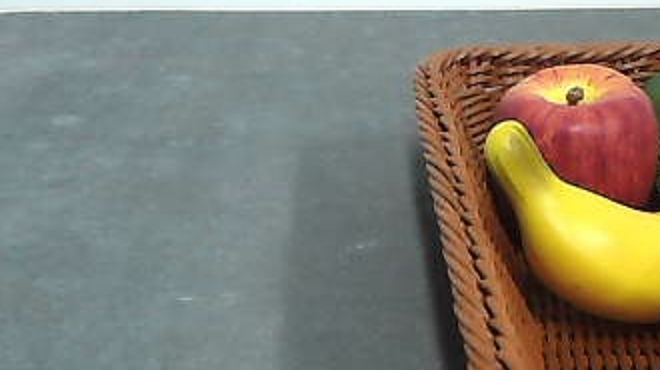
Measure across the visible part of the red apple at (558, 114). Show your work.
Real size ≈ 6.4 cm
Edges: (505, 94), (658, 152)
Size in the image = √((658 - 505)² + (152 - 94)²) = 164 px
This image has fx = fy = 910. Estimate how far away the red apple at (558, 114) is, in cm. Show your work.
Distance from the camera = focal length × real size / size in the image = 910 × 6.4 / 164 = 35.5 cm
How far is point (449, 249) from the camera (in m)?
0.288
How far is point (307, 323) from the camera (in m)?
0.355
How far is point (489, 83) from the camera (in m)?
0.441
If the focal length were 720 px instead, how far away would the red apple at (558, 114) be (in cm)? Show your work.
Distance from the camera = focal length × real size / size in the image = 720 × 6.4 / 164 = 28.1 cm
